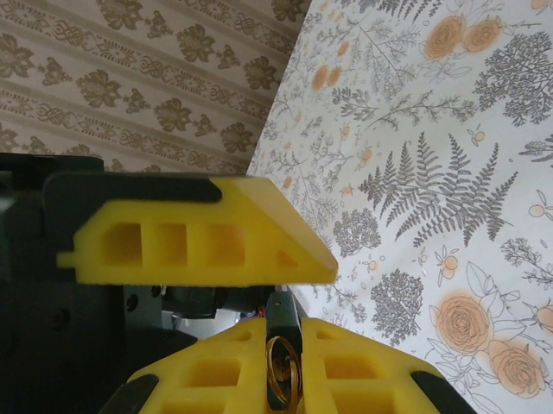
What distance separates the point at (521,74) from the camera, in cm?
~24.0 cm

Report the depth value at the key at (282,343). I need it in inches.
~3.2 in

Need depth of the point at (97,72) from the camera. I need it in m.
~0.592 m

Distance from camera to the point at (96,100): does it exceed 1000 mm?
no

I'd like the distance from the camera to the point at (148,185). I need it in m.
~0.077 m

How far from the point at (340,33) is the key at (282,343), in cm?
~49.6 cm

